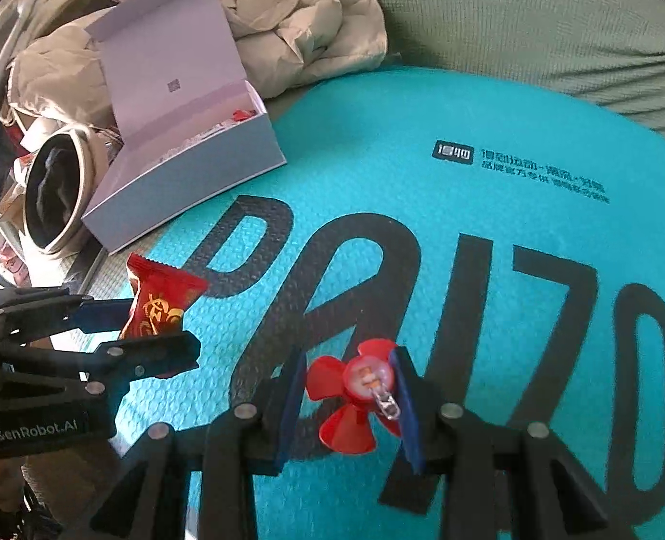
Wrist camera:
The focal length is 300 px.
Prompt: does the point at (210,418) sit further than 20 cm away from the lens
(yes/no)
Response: no

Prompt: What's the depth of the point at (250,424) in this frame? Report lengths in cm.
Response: about 7.2 cm

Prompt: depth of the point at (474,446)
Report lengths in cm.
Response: about 5.8 cm

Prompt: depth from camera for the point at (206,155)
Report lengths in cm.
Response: about 23.7 cm

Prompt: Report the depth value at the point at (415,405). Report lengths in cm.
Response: about 8.0 cm

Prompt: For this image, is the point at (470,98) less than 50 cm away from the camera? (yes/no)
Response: yes

